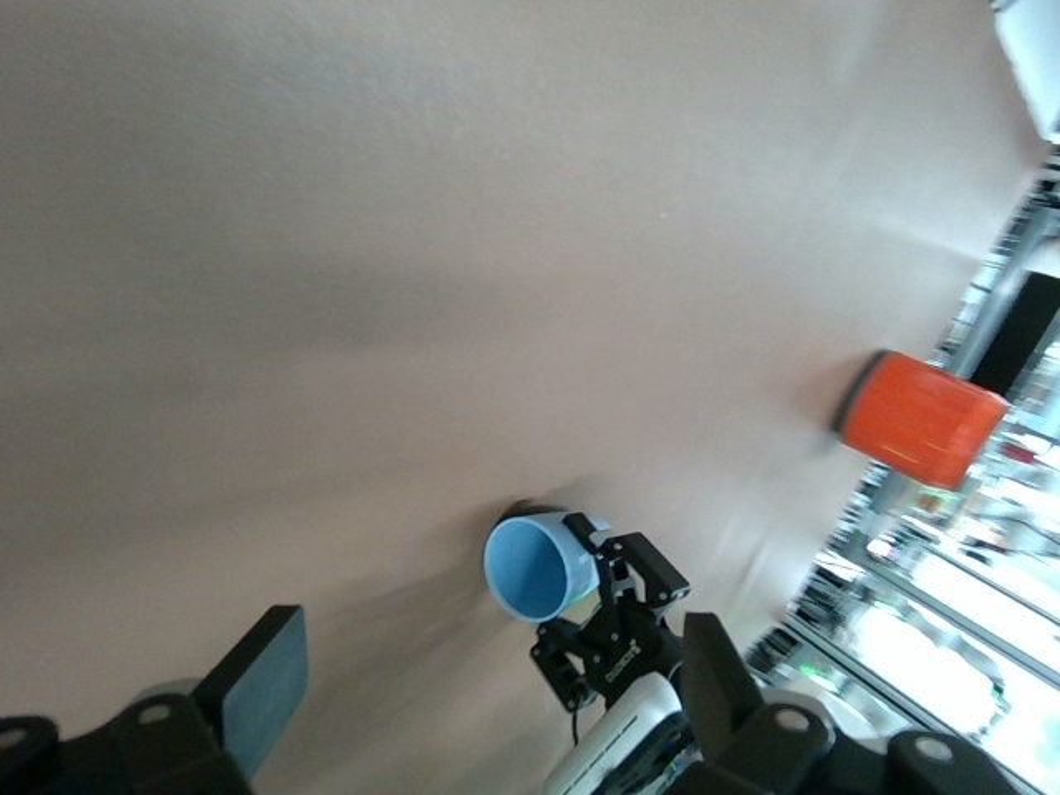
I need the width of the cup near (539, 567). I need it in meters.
Roughly 0.083 m.
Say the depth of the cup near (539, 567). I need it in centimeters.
Roughly 51.7 cm.
